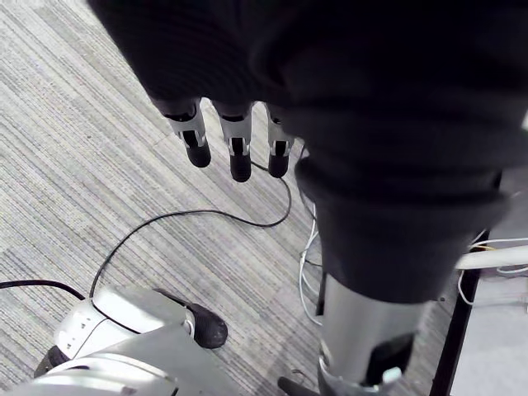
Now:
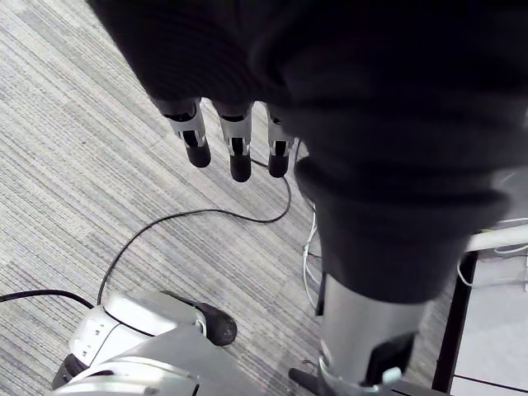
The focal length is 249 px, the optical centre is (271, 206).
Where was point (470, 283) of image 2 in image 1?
[471, 302]
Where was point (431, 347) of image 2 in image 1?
[428, 366]
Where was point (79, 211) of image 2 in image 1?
[79, 204]
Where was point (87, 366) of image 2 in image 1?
[70, 359]
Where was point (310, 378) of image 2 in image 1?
[300, 388]
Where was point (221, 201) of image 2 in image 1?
[220, 203]
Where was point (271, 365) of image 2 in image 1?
[260, 372]
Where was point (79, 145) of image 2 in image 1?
[84, 139]
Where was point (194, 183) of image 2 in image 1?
[194, 183]
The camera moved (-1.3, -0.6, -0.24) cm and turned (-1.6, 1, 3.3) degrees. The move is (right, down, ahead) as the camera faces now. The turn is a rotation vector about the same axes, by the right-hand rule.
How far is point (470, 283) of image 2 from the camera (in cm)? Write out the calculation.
Same point in image 1: (471, 302)
Lens distortion: small
Corrected for the turn = (471, 302) rotated by (1.6, -1, -3.3) degrees = (467, 282)
Shift in x = 467 - 470 = -3 px, too small to triangulate
Depth by eye: about 84.1 cm
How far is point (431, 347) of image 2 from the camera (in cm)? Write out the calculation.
Same point in image 1: (428, 366)
Lens distortion: small
Corrected for the turn = (428, 366) rotated by (1.6, -1, -3.3) degrees = (428, 346)
Shift in x = 428 - 431 = -3 px, too small to triangulate
Depth by eye: about 74.7 cm
